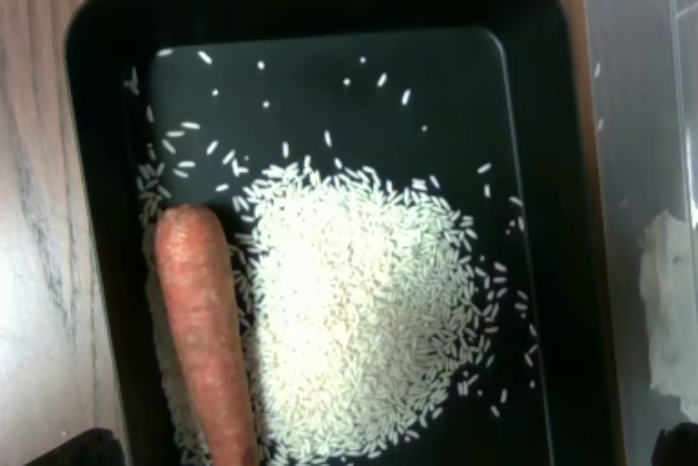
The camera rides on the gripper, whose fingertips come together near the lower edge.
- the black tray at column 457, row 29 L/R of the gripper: right
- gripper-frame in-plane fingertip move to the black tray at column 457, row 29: right by 3.2cm; up by 4.5cm
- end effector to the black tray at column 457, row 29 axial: 21.2cm
